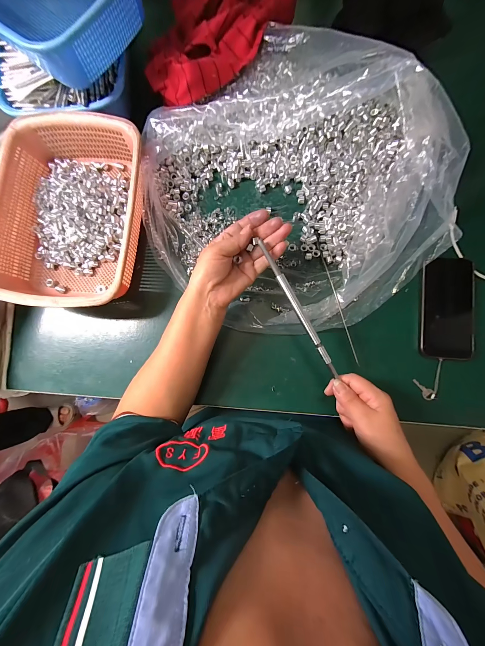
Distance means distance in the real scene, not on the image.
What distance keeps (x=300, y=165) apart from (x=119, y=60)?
325 millimetres

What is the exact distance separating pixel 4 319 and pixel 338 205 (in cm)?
58.8

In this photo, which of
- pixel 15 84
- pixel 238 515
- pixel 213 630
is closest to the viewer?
pixel 213 630

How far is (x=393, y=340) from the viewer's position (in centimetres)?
40.2

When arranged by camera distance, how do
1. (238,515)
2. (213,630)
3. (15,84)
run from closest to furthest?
(213,630) < (238,515) < (15,84)

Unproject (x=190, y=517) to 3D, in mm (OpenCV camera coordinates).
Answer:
(-32, 120, 152)

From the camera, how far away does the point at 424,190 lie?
1.206 ft

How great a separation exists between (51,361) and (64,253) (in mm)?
181

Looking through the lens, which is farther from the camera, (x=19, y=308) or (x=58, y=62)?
(x=19, y=308)

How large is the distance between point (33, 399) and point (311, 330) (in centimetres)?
130.6

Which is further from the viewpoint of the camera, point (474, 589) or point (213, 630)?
point (474, 589)

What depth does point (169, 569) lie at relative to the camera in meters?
0.13

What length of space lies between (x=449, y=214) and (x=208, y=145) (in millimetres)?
382

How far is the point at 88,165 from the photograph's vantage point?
0.43 meters

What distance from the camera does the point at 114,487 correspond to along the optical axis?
186 millimetres

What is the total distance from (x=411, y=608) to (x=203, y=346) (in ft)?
0.92

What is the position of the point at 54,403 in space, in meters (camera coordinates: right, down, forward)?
(-0.874, 0.372, 1.152)

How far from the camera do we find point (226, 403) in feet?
1.29

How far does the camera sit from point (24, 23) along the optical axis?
35.9 cm

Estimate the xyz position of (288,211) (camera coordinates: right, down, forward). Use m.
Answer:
(0.080, -0.194, 0.429)

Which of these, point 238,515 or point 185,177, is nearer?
point 238,515

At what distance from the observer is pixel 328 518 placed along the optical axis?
0.598ft

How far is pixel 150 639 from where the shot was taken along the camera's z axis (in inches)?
4.31
